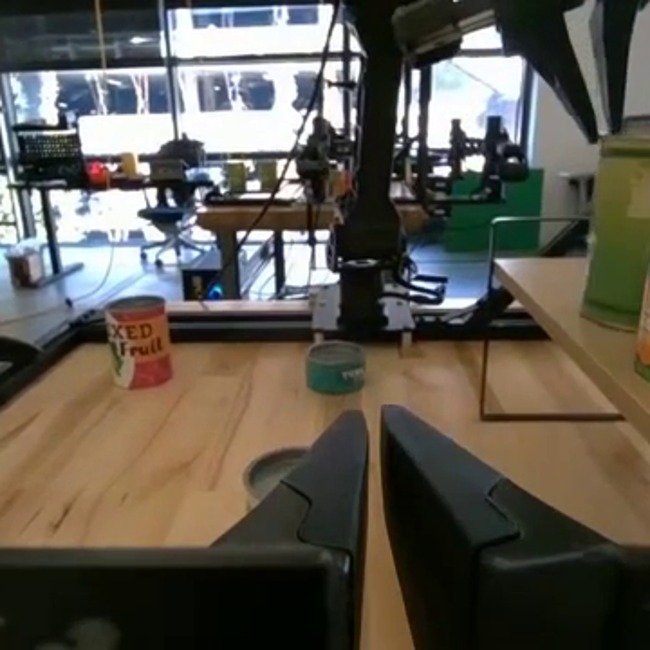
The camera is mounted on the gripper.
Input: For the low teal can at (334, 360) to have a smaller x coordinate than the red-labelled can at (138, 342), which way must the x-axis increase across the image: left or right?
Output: Left
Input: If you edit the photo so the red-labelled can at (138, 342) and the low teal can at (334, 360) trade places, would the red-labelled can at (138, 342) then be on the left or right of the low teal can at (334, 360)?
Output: Right
